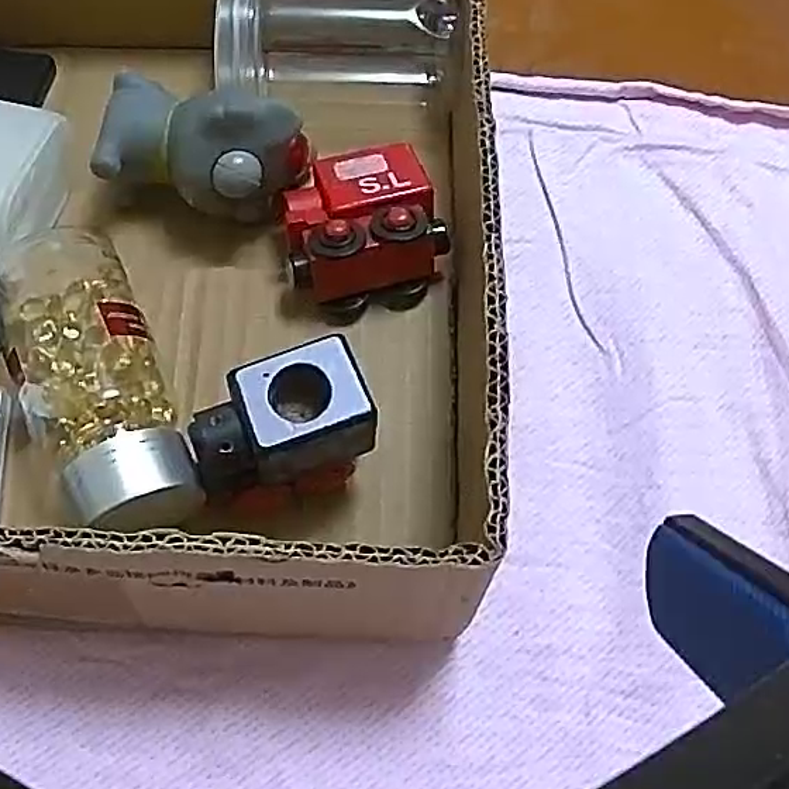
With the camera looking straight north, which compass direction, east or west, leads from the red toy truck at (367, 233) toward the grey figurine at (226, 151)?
West.

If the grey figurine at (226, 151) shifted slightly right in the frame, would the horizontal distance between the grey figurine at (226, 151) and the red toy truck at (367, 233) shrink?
Yes.

